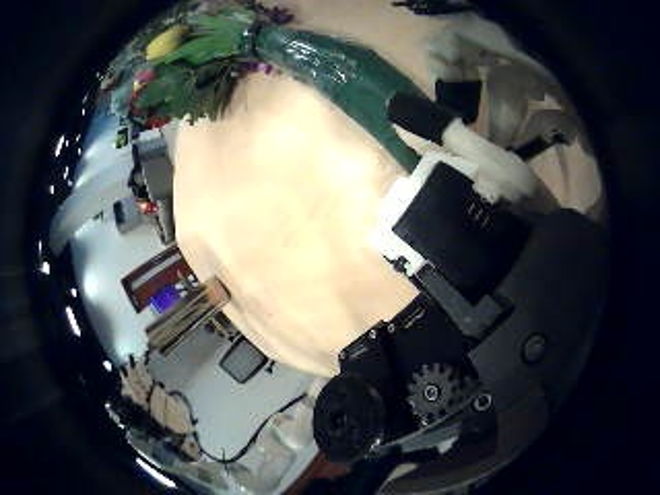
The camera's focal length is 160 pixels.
Estimate the distance between the camera and pixel 234,223. Use a full sentence.
Answer:
The distance between the camera and pixel 234,223 comes out to 242 mm.
Of pixel 392,312 and pixel 390,176, is the latter farther from the camera? Reply YES or NO.
Answer:
NO
Estimate depth: pixel 353,244. Tell me briefly.
Answer:
Measured from the camera, pixel 353,244 is 155 mm away.
Estimate the camera's range to pixel 223,211. Use a full sentence.
Answer:
From where the picture was taken, pixel 223,211 is about 243 mm away.
How far do you reckon pixel 328,213 is from pixel 392,312? Tell me briefly.
Answer:
The distance from pixel 328,213 to pixel 392,312 is 140 mm.
Would you say pixel 328,213 lies more than 300 mm from where the camera is? Reply YES or NO.
Answer:
NO
what is distance between pixel 390,176 and pixel 353,244
Use a full sentence.
Answer:
Measured point to point, pixel 390,176 and pixel 353,244 are 73 mm apart.
